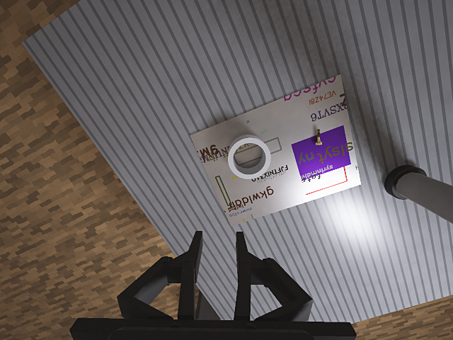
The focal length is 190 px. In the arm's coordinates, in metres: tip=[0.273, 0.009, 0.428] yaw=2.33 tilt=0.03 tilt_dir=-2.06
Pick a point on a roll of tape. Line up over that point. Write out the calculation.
Roll of tape: at (255, 169)
Where the gripper would land: (226, 148)
Offset right in the picture ≈ 0.072 m
Offset up in the picture ≈ -0.048 m
Picture right, in the arm's axes = (cos(yaw), sin(yaw)) = (cos(2.33), sin(2.33)) = (-0.688, 0.725)
Picture up, in the arm's axes = (-sin(yaw), cos(yaw)) = (-0.725, -0.688)
Move = offset right · picture right + offset up · picture up = 0.072 · (-0.688, 0.725) + (-0.048) · (-0.725, -0.688) = (-0.015, 0.085) m
New position = tip + move = (0.273, 0.009) + (-0.015, 0.085) = (0.258, 0.094) m
Distance to move = √((-0.015)² + 0.085²) = 0.086 m
Lined up to begin with (within 0.02 m)? 0.086 ≥ 0.02, so no
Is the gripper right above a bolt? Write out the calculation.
Bolt: at (318, 138)
Where the gripper would land: (226, 148)
Offset right in the picture ≈ 0.223 m
Offset up in the picture ≈ 0.030 m
Picture right, in the arm's axes = (cos(yaw), sin(yaw)) = (cos(2.33), sin(2.33)) = (-0.688, 0.725)
Picture up, in the arm's axes = (-sin(yaw), cos(yaw)) = (-0.725, -0.688)
Move = offset right · picture right + offset up · picture up = 0.223 · (-0.688, 0.725) + 0.030 · (-0.725, -0.688) = (-0.175, 0.141) m
New position = tip + move = (0.273, 0.009) + (-0.175, 0.141) = (0.098, 0.150) m
Distance to move = √((-0.175)² + 0.141²) = 0.225 m
Lined up (within 0.02 m)? 0.225 ≥ 0.02, so no
